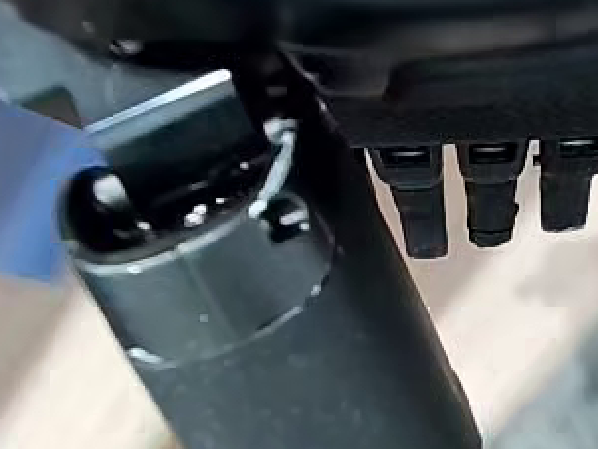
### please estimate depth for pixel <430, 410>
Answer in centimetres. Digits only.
7.6

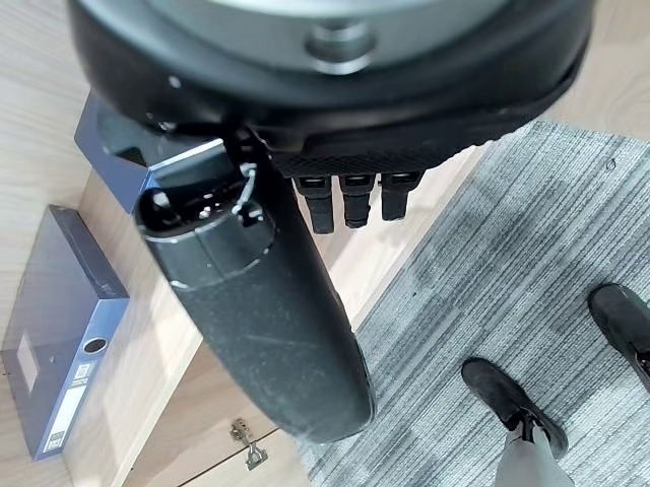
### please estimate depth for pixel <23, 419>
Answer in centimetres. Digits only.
44.1

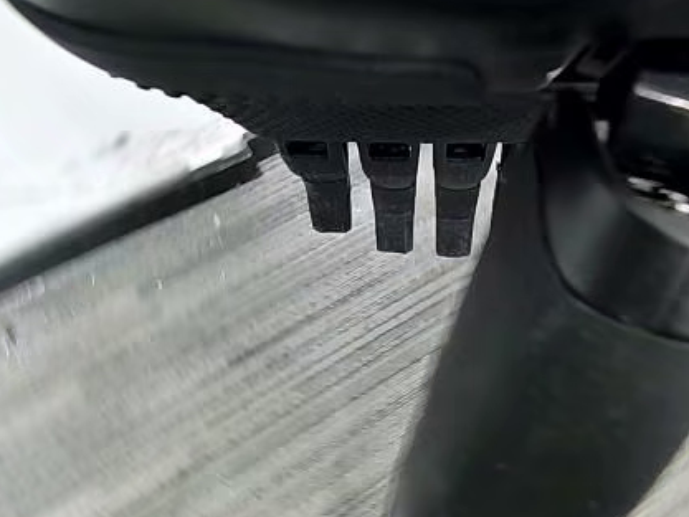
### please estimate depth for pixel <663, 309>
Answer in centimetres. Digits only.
5.6

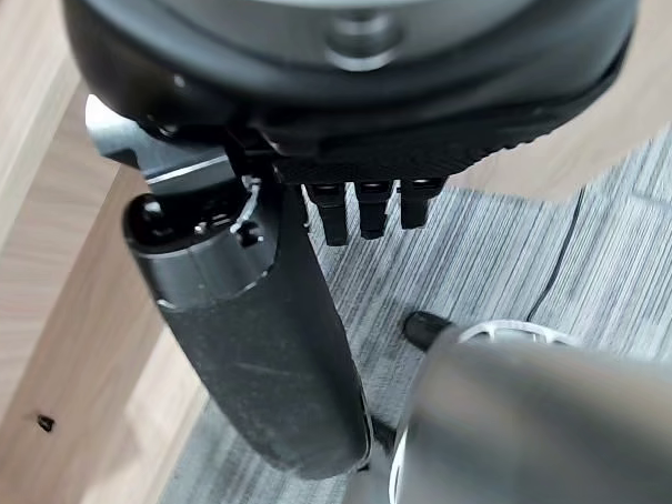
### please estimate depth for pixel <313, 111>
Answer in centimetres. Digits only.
4.9

